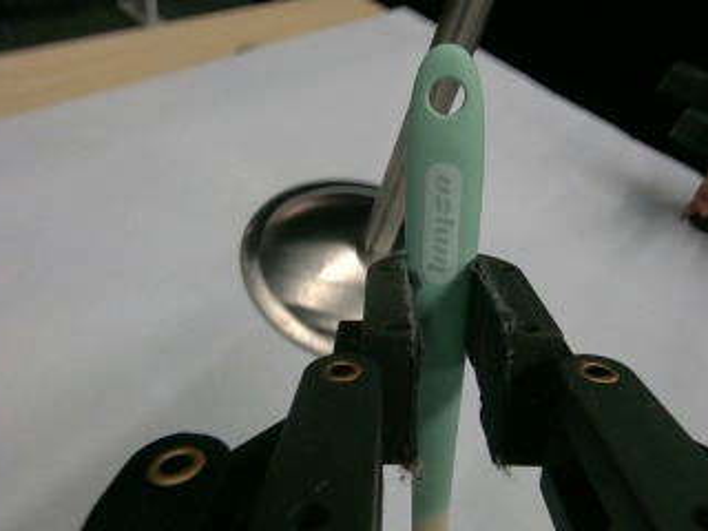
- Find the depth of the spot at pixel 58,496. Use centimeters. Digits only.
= 18.5
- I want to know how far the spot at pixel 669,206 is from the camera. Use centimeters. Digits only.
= 43.9
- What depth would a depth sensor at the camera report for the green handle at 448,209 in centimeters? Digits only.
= 9.4
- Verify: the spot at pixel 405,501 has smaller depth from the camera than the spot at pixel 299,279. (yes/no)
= Yes.
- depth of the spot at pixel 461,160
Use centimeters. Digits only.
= 9.0
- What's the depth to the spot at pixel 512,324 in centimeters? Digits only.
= 7.6
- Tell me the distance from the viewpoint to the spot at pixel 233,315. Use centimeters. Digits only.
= 25.2
